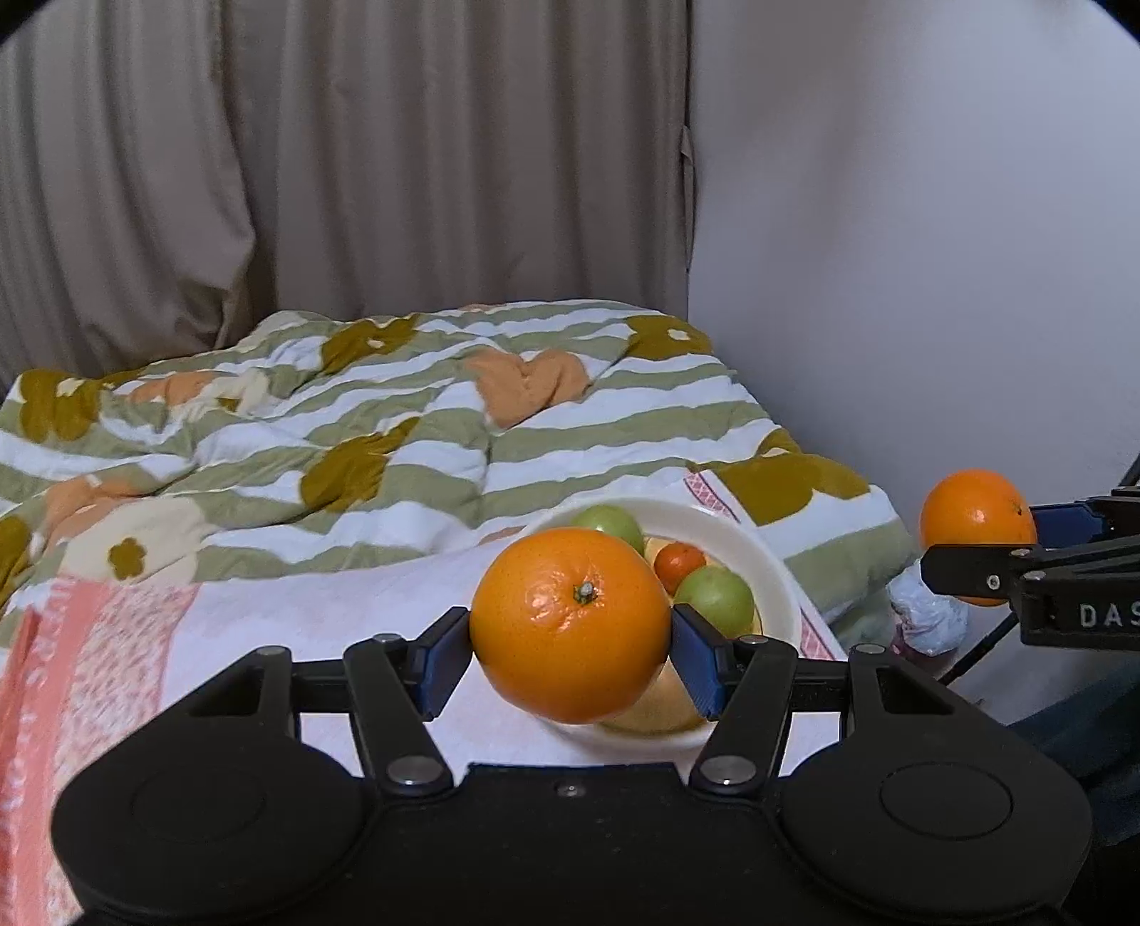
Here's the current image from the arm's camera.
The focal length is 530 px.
If this scene were split into depth-ordered layers for compositing, would the layer for the large orange at (568, 612) sit below the layer for the green apple at (718, 592)? no
If a ripple spread out evenly in all directions from the camera, which object would it pass second, the green apple at (718, 592) or the large orange at (568, 612)? the green apple
